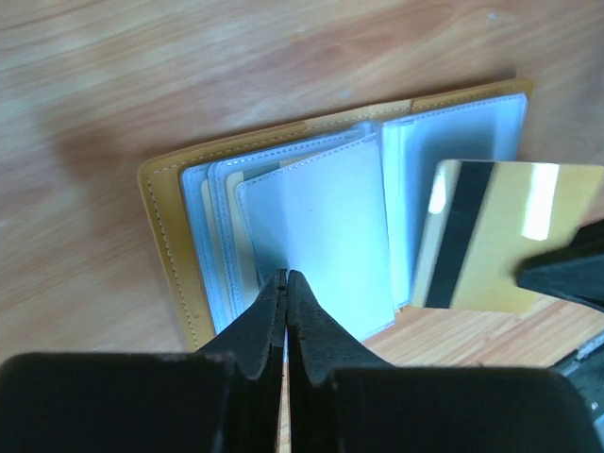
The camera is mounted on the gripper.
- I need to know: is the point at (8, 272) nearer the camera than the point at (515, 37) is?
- yes
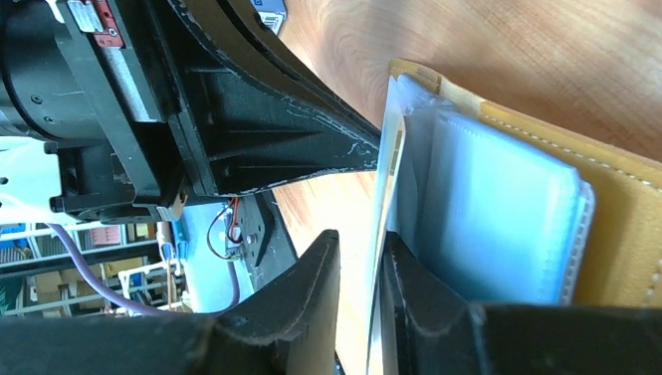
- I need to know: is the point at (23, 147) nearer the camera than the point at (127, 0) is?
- no
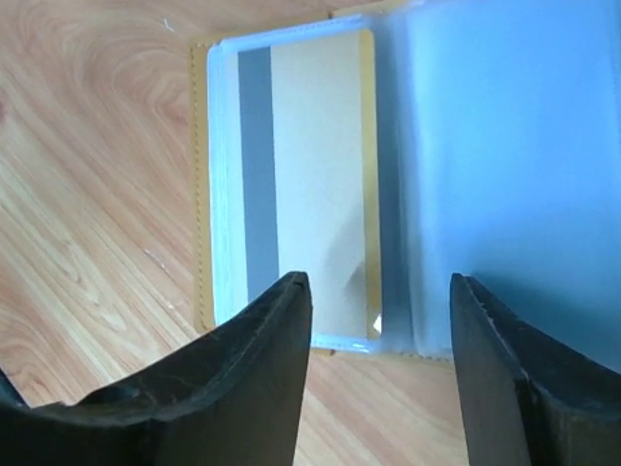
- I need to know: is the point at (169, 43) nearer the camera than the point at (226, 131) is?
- no
